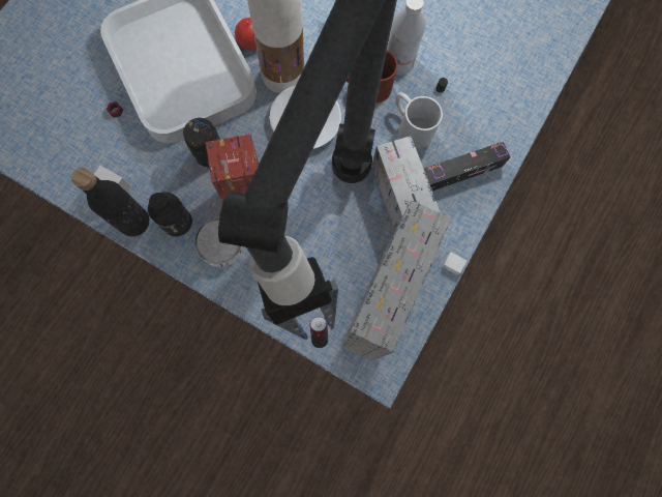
Q: Find the depth of the block at pixel (454, 263). Reply in plain English.
A: From the look of it, the block at pixel (454, 263) is 39.3 in from the camera.
Q: distance between the bottle at pixel (407, 35) and the can at pixel (214, 249)? Reply in plain English.
A: The distance separating the bottle at pixel (407, 35) and the can at pixel (214, 249) is roughly 20.5 in.
Q: The spot at (166, 135) and the block at pixel (454, 263): distance? Reply in plain English.
A: The straight-line distance between the spot at (166, 135) and the block at pixel (454, 263) is 23.4 in.
Q: please estimate depth for the box at pixel (401, 177)
Reply in plain English.
A: The depth of the box at pixel (401, 177) is 37.6 in.
